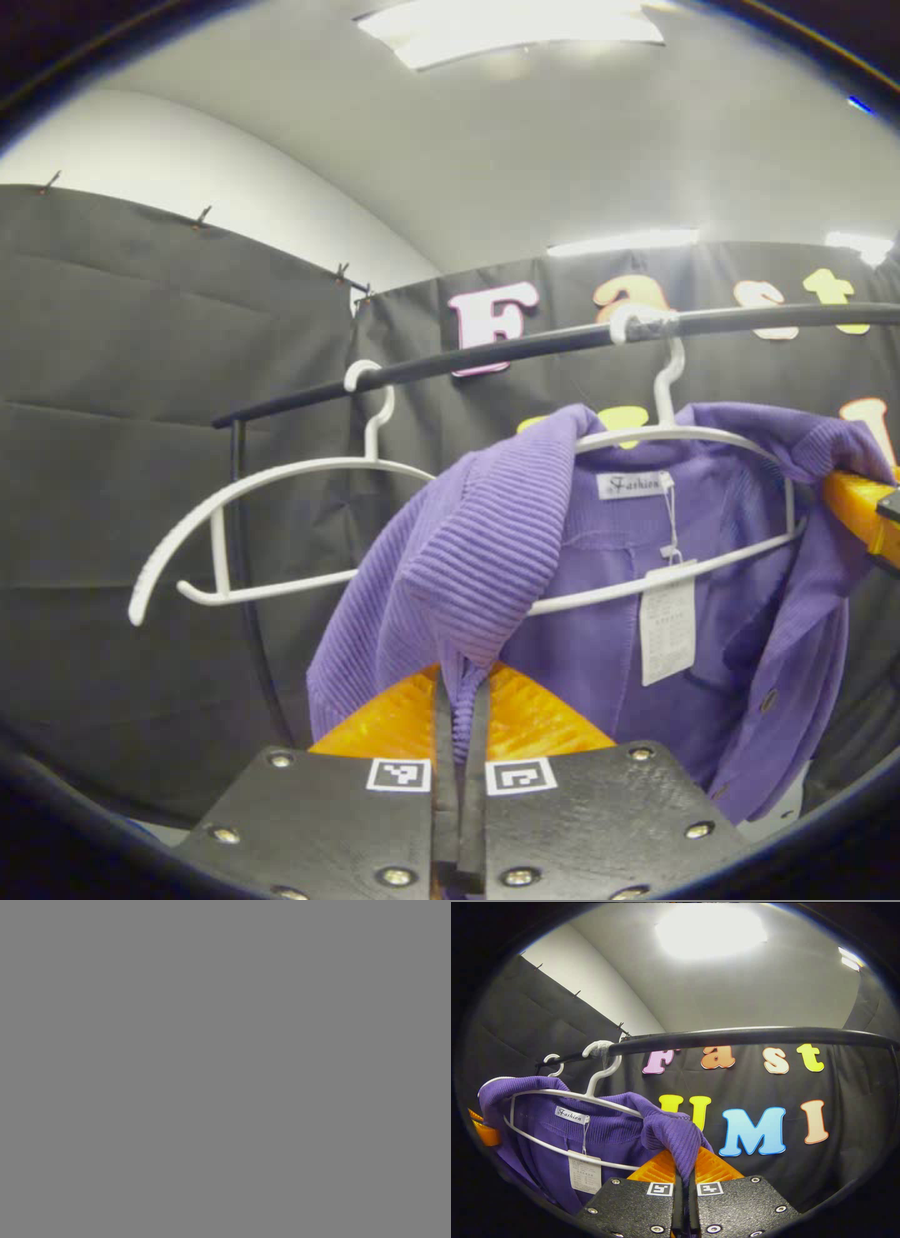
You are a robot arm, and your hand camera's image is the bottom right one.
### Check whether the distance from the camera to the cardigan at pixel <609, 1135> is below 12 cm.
No.

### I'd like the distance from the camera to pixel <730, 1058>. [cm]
94.3 cm.

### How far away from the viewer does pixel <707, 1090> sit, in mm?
863 mm.

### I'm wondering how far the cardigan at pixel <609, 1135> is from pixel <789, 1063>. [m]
1.014 m.

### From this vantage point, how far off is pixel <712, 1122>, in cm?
73.4 cm.

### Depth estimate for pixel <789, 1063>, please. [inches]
29.8 in.

